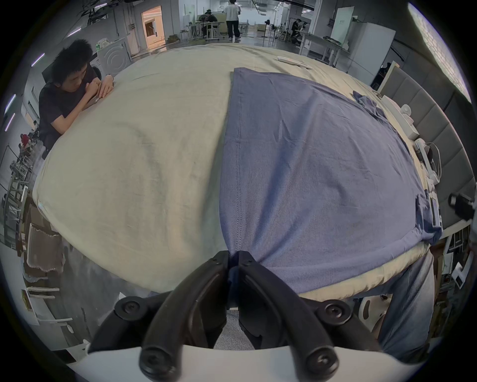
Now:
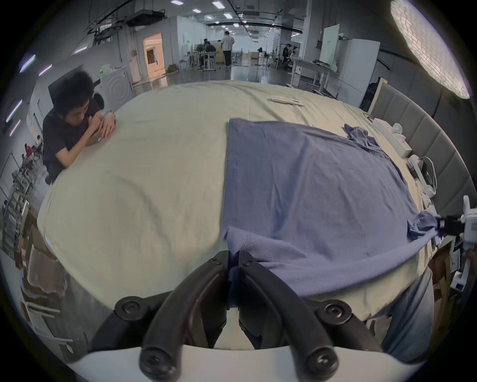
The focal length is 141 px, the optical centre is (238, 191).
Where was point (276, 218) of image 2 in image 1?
[285, 148]
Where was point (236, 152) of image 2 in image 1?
[241, 92]
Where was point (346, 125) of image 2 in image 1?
[354, 92]
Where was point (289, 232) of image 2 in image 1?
[300, 163]
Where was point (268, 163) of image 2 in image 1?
[275, 103]
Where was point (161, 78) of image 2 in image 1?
[161, 48]
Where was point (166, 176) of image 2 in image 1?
[164, 112]
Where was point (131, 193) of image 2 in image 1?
[125, 132]
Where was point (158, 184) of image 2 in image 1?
[155, 119]
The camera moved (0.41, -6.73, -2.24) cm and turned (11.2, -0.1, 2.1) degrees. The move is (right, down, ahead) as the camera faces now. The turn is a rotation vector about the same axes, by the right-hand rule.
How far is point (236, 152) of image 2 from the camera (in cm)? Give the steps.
Same point in image 1: (241, 92)
Lens distortion: too large to triangulate
Estimated depth ~ 30.1 cm
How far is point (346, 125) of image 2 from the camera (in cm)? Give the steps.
Same point in image 1: (354, 92)
Lens distortion: too large to triangulate
Estimated depth ~ 43.4 cm
